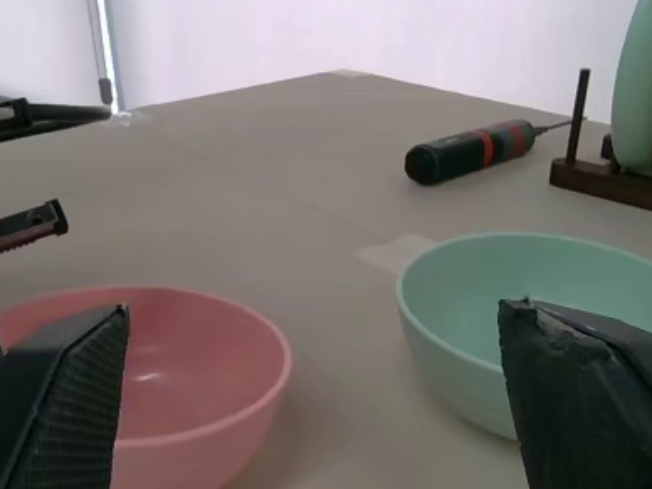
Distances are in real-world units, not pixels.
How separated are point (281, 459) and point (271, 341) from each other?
49mm

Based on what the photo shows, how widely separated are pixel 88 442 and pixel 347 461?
0.683 ft

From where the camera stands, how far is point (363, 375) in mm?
320

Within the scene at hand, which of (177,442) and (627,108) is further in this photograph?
(627,108)

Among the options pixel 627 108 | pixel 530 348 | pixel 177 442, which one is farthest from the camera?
pixel 627 108

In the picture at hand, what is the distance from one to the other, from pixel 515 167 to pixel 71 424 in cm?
58.3

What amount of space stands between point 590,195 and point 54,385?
54.1cm

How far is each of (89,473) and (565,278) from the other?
0.331 meters

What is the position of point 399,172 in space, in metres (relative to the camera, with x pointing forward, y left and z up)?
(0.600, -0.063, 0.064)

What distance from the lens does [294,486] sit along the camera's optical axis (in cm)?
25.8

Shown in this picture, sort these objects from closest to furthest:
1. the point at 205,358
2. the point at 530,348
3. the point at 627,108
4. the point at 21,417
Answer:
the point at 21,417
the point at 530,348
the point at 205,358
the point at 627,108

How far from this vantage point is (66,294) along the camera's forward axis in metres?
0.292

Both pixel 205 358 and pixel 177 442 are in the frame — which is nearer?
pixel 177 442

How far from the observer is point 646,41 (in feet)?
1.617

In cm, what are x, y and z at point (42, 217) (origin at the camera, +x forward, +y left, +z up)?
(26.9, 11.9, 1.1)

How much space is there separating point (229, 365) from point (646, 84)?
37.6 cm

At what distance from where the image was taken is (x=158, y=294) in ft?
1.003

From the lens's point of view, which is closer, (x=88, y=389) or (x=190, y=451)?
(x=88, y=389)

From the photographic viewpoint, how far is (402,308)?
0.962 ft

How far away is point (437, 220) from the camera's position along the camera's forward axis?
19.83 inches

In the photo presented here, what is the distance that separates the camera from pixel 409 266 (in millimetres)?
327

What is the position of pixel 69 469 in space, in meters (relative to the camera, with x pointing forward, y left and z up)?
(0.070, 0.028, -0.025)

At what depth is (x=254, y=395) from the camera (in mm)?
288
